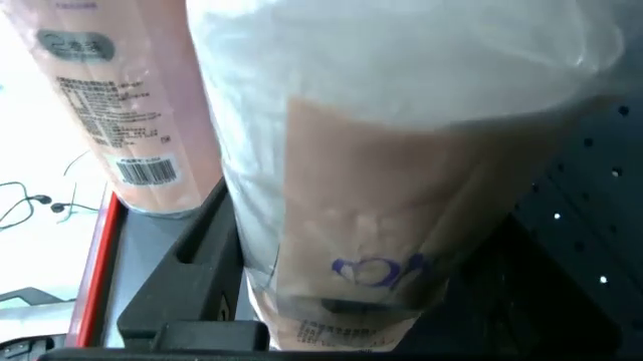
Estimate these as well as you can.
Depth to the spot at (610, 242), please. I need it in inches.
7.0 inches or so.
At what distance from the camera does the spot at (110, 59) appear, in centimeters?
Roughly 13.1 centimeters.
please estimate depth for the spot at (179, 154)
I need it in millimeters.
The spot at (179, 154) sits about 183 millimeters away.
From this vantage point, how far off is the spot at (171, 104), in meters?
The depth is 0.159 meters.
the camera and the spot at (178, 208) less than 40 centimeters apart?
Yes
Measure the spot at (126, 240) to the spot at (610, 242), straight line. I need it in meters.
I'd say 0.281 meters.
